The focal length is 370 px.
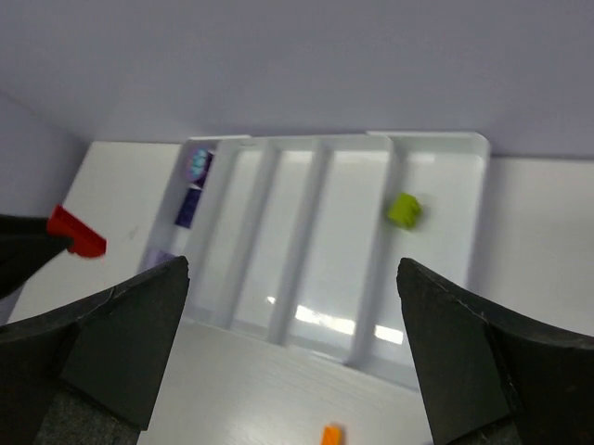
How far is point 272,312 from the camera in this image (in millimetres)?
430

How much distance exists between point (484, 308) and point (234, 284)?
42.4 cm

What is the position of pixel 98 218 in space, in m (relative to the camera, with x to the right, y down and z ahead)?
(-0.388, -0.004, 0.684)

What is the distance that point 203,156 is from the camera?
1.853 ft

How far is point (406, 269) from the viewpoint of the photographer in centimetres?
13.7

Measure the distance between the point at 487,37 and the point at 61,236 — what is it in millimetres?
416

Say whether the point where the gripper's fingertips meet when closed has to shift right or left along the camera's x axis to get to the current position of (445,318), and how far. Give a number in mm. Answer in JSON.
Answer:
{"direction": "right", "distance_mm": 43}

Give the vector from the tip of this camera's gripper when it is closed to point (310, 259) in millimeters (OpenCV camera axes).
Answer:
(13, 30, 307)

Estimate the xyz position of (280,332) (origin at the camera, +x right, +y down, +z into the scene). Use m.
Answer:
(-0.028, 0.133, 0.434)

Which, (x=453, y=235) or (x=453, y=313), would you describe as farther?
(x=453, y=235)

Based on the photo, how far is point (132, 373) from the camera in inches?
4.04

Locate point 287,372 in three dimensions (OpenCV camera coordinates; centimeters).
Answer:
(-2.0, 17.6, 42.2)

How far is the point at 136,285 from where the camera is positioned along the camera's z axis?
0.110 metres

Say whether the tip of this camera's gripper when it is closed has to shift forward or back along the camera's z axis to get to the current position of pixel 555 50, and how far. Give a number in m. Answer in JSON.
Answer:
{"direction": "forward", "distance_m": 0.116}

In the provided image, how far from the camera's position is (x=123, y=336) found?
9.8 cm

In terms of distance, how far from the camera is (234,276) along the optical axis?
1.609 feet

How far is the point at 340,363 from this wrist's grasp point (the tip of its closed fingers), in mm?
252

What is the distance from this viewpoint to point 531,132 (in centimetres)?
35.7

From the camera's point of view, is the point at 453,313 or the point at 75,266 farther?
the point at 75,266

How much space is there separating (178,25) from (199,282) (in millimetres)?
325

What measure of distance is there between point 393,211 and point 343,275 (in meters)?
0.095

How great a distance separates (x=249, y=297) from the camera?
475mm

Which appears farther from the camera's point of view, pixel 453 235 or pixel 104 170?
pixel 104 170

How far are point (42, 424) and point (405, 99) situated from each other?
1.227 feet

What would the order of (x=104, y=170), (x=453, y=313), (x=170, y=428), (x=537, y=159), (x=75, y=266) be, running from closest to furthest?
(x=453, y=313), (x=537, y=159), (x=170, y=428), (x=75, y=266), (x=104, y=170)

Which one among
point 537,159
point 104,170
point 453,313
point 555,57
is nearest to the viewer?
point 453,313

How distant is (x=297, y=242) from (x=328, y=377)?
6.41 inches
